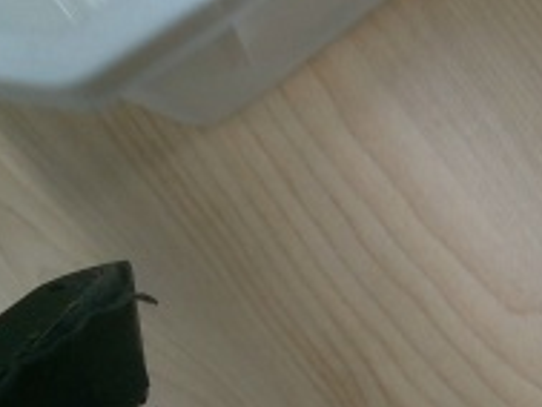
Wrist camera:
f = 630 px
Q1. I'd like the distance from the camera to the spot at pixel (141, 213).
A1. 22.1 cm

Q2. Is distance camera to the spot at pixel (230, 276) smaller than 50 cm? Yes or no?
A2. yes

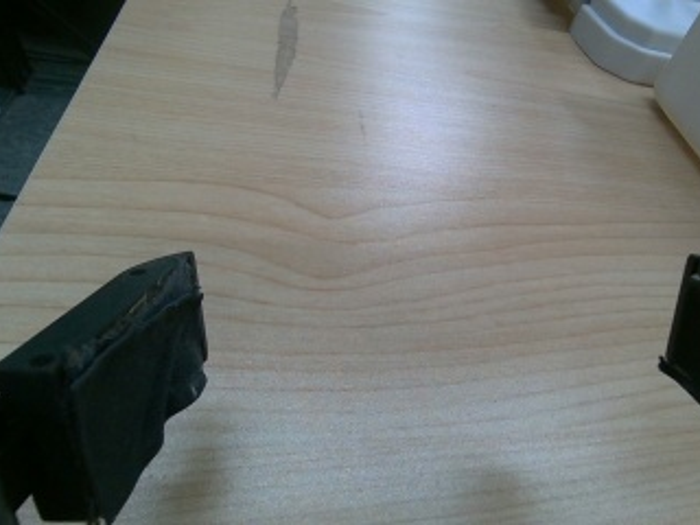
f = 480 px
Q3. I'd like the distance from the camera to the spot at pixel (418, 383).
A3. 12.7 cm

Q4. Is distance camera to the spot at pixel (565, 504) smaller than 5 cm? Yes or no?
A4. no

